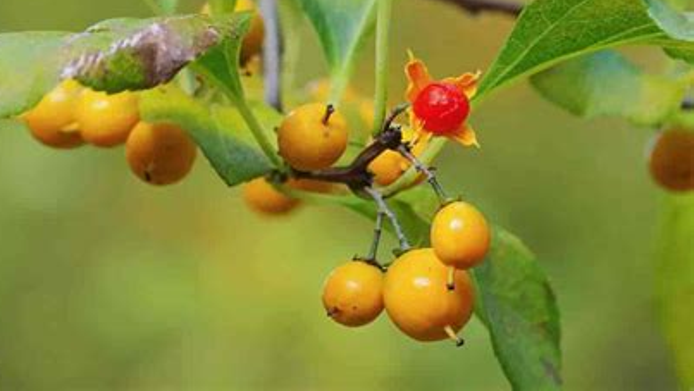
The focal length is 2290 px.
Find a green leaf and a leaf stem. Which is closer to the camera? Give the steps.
Green leaf: pixel (610, 88), depth ≈ 23.4 cm
Leaf stem: pixel (259, 133), depth ≈ 20.7 cm
Compare the depths: 20.7 < 23.4
Answer: leaf stem
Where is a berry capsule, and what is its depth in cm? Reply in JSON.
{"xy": [426, 297], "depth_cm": 18.7}
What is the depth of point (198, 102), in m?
0.21
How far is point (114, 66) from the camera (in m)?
0.18
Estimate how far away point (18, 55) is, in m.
0.18
